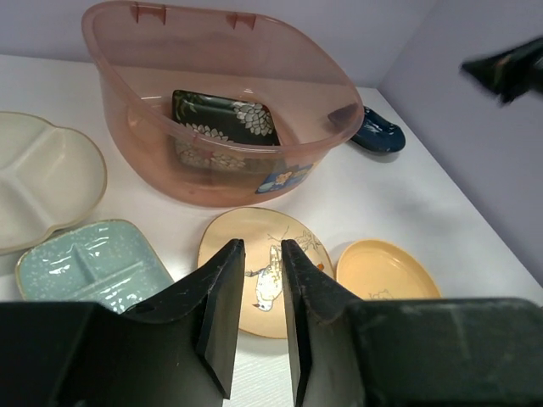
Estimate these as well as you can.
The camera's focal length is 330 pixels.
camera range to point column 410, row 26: 860 mm.
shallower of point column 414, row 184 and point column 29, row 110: Point column 29, row 110.
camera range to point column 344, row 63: 874 mm.
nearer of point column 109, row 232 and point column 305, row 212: Point column 109, row 232.
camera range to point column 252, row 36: 638 mm.
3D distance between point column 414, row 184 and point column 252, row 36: 473 mm.
